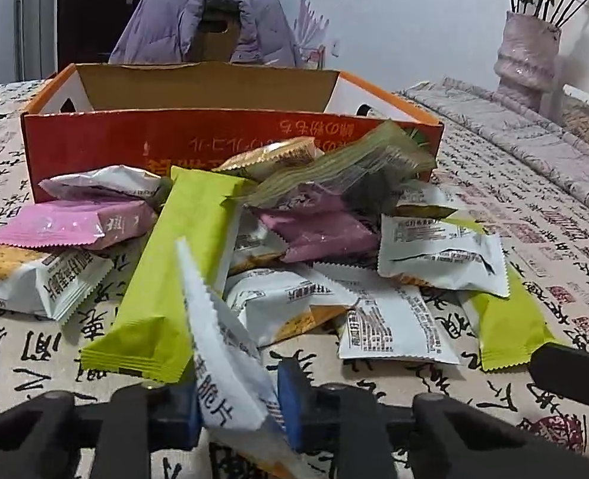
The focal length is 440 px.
Query: Let me know the depth of the orange cardboard box located at [231, 130]. A rough figure will do. Reply in plain English.
Result: I'd estimate 30 cm.
Query: Is the point at [123, 373] less than 34 cm away from where the picture was taken? Answer yes or no.
Result: yes
Query: Measure the straight-line distance from the orange cardboard box located at [231, 130] to the point at [123, 373]. A rough figure will do. Reply in plain English.
Result: Best guess: 19 cm.
Query: Tell me the distance from the viewpoint to the point at [472, 331]. A rough figure will do. Reply in plain English.
Result: I'd say 23 cm.
Query: i need the depth for the point at [374, 352]
A rough figure will do. Reply in plain English.
Result: I'd estimate 19 cm.
Query: Estimate the camera's range to the point at [113, 432]. A rough figure will do. Reply in plain English.
Result: I'd say 7 cm.
Query: Is the point at [119, 407] at a shallower depth than the point at [219, 46]? Answer yes or no.
Result: yes
